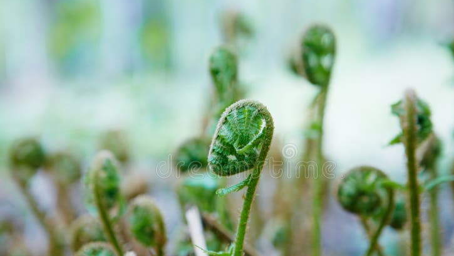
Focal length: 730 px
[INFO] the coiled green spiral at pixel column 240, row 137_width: 2.0 cm.
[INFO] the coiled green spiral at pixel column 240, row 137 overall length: 3.0 cm.
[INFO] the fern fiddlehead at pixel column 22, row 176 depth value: 41.9 cm.
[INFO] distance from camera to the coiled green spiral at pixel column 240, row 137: 26.5 cm.
